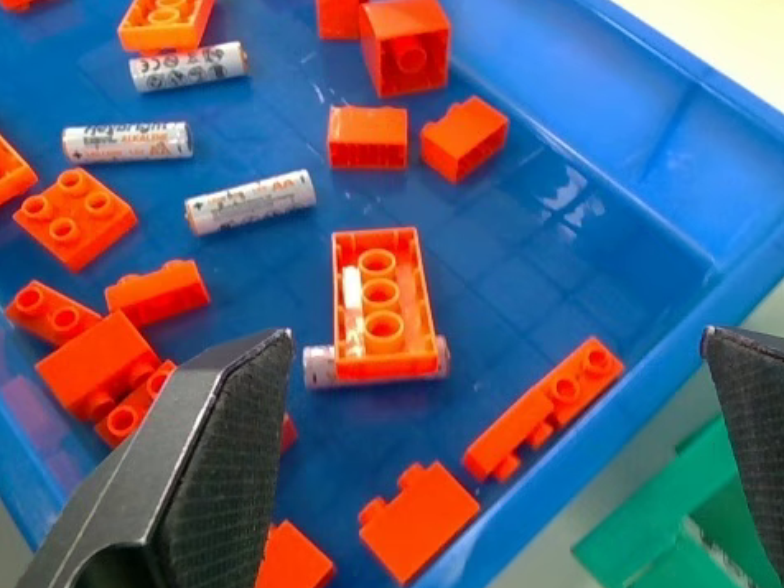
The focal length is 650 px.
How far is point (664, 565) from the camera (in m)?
0.154
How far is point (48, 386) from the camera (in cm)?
19.1
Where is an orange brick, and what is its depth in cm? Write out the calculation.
Position in the image: (76, 218)
Endpoints: (46, 245), (104, 187)
Size in the image = sqrt((104 - 46)**2 + (245 - 187)**2) = 82 px
Real size ~ 2.8 cm
Distance from the camera = focal length * real size / size in the image = 650 * 2.8 / 82 = 22.2 cm
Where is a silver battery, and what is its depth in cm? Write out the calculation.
Position in the image: (178, 70)
Endpoints: (131, 78), (246, 57)
Size in the image = sqrt((246 - 131)**2 + (78 - 57)**2) = 117 px
Real size ~ 4.8 cm
Distance from the camera = focal length * real size / size in the image = 650 * 4.8 / 117 = 26.7 cm
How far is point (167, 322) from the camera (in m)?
0.217
